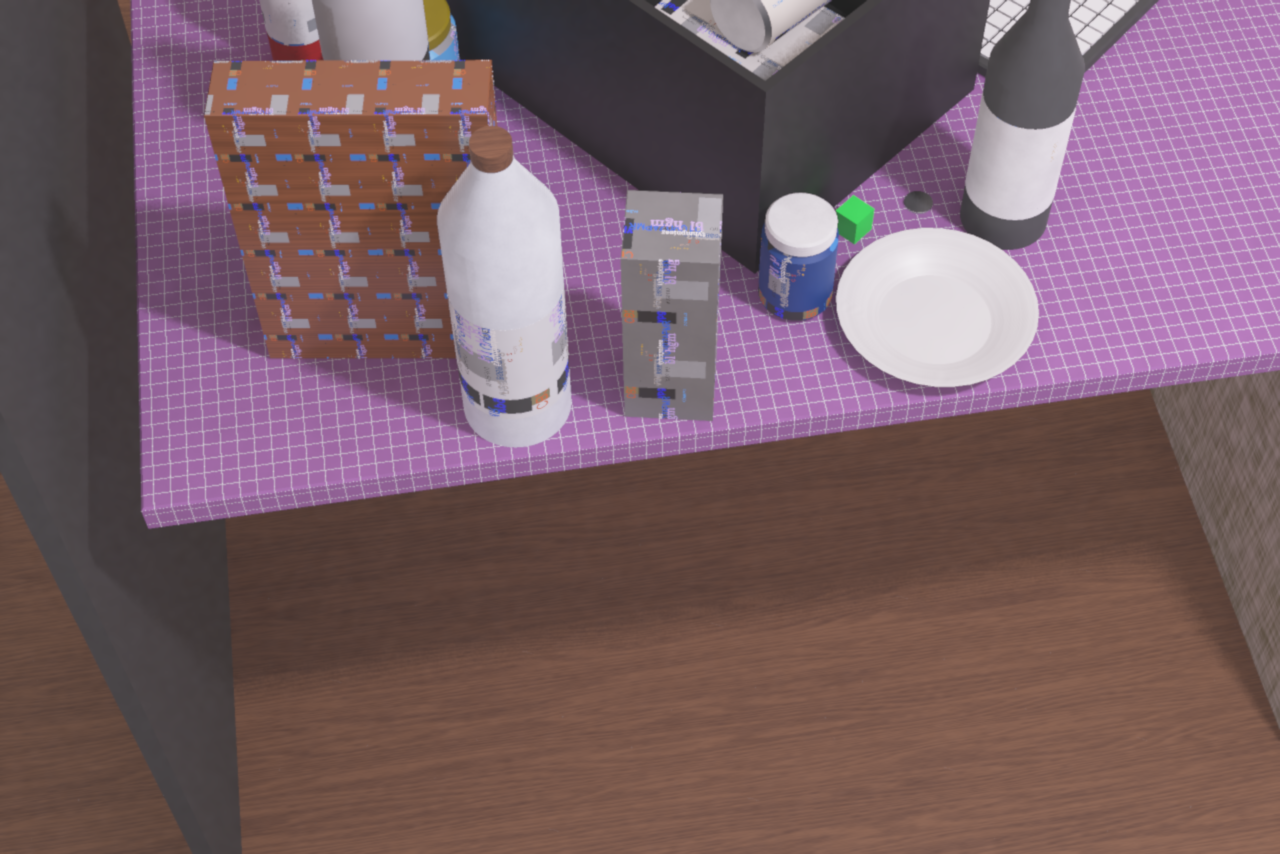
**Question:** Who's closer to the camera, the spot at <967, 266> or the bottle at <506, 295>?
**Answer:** the bottle at <506, 295>

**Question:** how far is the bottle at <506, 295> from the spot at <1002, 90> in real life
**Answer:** roughly 0.44 m

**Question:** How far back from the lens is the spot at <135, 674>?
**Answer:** roughly 1.78 m

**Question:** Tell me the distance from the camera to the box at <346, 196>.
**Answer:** roughly 1.47 m

